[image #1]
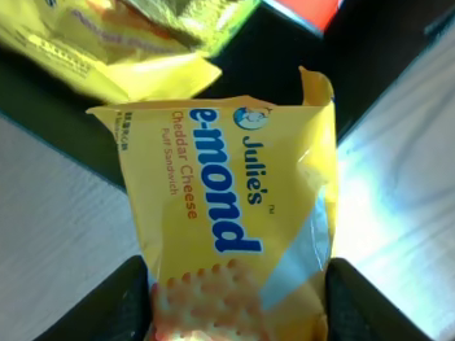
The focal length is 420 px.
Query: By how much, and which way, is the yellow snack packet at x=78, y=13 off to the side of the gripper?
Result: That's 6.0 cm left.
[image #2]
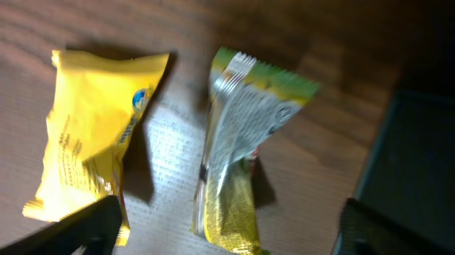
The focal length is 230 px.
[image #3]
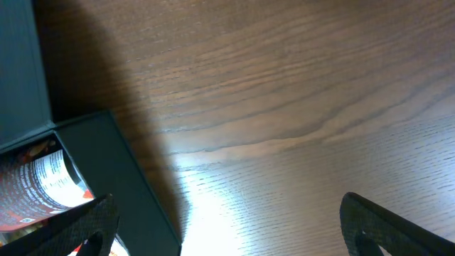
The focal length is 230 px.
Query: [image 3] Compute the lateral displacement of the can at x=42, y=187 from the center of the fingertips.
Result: Roughly 14.2 cm left for the can at x=42, y=187.
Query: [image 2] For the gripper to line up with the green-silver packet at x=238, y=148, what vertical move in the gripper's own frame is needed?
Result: Just 1.5 cm up.
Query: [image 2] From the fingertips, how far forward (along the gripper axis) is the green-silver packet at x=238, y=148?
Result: I'd say 2.4 cm.
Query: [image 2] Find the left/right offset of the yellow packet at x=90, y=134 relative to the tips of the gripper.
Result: Around 6.7 cm left.
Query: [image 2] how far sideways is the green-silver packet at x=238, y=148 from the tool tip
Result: 0.5 cm right to line up with the green-silver packet at x=238, y=148.
